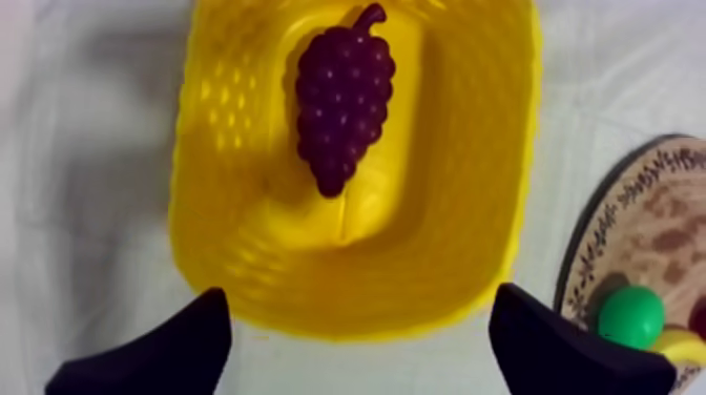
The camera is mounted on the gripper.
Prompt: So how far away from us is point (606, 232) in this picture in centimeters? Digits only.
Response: 32.3

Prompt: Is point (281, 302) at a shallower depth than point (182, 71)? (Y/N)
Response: Y

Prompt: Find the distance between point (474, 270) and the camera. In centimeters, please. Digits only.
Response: 23.3

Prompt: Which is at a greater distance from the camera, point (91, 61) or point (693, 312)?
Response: point (693, 312)

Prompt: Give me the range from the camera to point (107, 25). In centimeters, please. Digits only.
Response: 28.0

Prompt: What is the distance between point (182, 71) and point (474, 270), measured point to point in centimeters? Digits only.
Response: 26.1

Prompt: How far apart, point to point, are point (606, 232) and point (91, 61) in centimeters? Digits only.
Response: 48.7

